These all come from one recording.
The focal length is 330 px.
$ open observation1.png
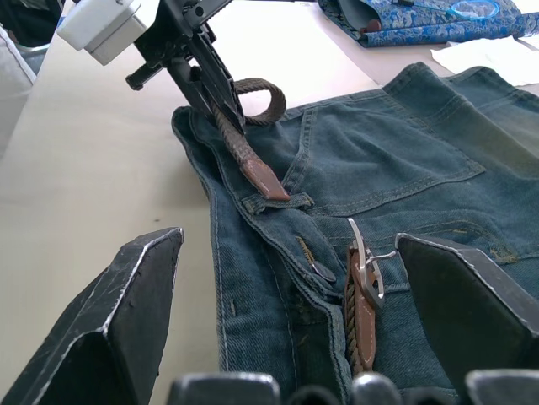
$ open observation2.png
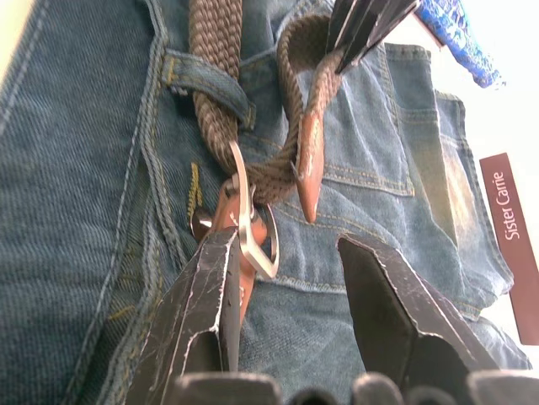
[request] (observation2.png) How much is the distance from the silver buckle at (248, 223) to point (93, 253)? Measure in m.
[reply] 0.046 m
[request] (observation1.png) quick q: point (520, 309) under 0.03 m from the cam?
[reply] no
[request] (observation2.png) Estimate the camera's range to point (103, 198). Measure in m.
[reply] 0.103 m
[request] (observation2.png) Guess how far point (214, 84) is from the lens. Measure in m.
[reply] 0.130 m
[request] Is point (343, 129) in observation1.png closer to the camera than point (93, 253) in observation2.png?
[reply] no
